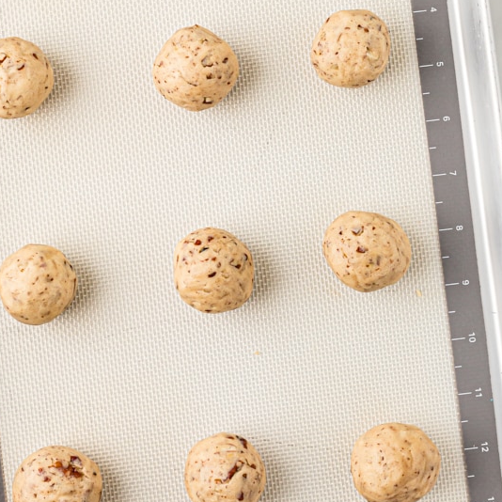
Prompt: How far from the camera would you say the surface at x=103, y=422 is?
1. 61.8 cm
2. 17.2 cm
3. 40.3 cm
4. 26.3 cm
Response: 1.

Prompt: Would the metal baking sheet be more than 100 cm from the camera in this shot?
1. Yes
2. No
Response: 2.

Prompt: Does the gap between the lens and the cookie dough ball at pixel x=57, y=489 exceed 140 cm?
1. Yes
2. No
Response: 2.

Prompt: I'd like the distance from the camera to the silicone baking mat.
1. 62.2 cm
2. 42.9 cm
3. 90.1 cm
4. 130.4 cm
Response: 1.

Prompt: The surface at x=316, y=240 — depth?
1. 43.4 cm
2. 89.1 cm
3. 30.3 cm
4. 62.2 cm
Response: 4.

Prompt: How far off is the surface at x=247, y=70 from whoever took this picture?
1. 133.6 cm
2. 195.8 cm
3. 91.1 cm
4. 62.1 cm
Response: 4.

